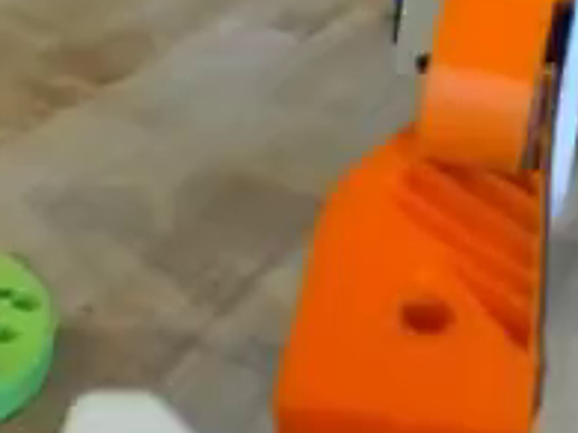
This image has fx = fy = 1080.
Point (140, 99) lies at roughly 55.5 cm from the camera.
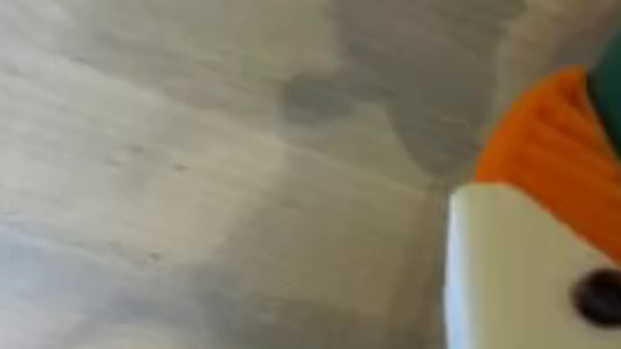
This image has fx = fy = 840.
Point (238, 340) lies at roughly 26.0 cm from the camera.
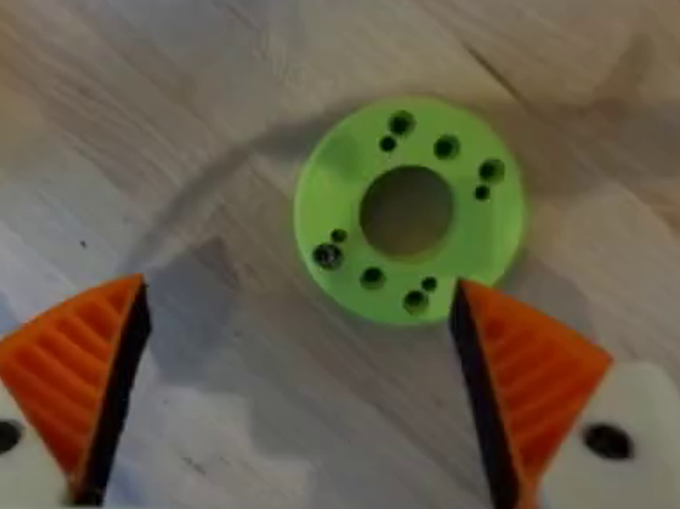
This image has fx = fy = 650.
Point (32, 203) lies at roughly 26.8 cm from the camera.
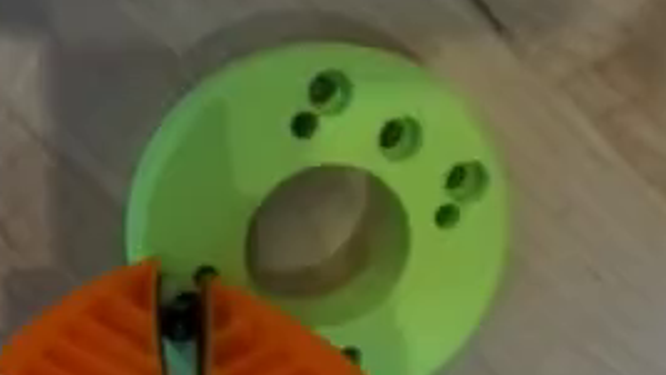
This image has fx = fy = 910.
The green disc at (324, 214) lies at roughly 22.1 cm from the camera.
